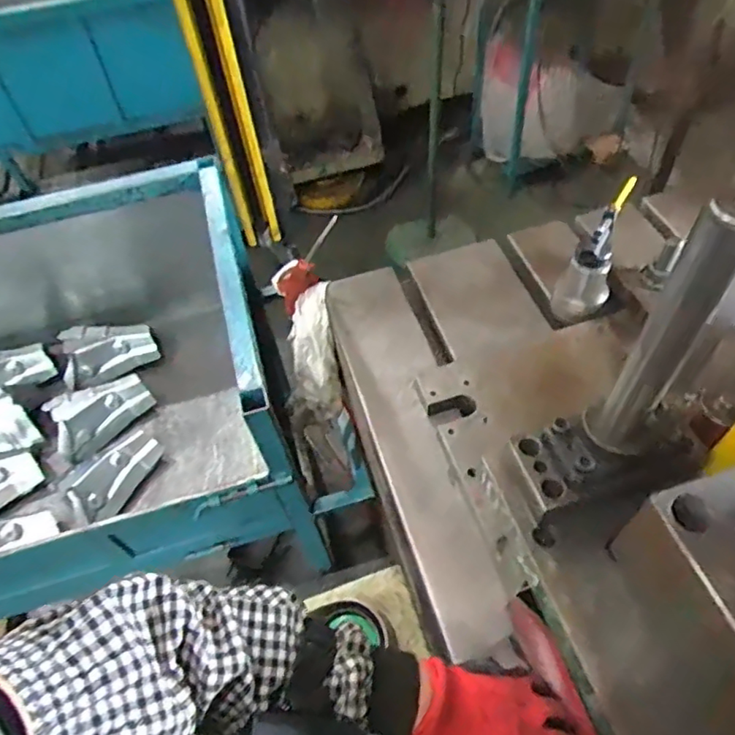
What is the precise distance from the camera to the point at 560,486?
46.0 centimetres

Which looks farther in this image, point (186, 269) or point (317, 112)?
point (317, 112)

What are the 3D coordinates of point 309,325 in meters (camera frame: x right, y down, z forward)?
(-0.089, -0.065, 0.866)

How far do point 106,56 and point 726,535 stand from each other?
7.431ft

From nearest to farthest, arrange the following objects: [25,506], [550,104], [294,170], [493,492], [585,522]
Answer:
1. [585,522]
2. [493,492]
3. [25,506]
4. [550,104]
5. [294,170]

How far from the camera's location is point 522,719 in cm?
42.2

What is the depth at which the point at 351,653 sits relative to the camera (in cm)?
39.7

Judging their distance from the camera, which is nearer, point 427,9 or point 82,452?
point 82,452

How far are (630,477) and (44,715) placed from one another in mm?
434

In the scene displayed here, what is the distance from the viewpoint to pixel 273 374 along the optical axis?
1689 mm

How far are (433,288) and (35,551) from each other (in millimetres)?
757

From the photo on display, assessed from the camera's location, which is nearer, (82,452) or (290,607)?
(290,607)

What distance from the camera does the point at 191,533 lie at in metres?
0.993

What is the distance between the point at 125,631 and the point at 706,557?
0.365m

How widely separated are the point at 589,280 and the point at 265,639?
0.594 m

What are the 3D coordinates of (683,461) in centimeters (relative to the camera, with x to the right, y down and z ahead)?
(26.0, 7.7, 46.3)

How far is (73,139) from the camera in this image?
2355mm

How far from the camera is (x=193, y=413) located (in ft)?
4.032

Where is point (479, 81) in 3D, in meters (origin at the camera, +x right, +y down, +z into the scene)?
(0.522, -1.331, 2.619)

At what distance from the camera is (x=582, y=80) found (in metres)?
2.489

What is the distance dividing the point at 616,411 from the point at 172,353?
44.03 inches

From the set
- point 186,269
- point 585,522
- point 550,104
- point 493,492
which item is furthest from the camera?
point 550,104

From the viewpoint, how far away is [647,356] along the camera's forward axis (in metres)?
0.366
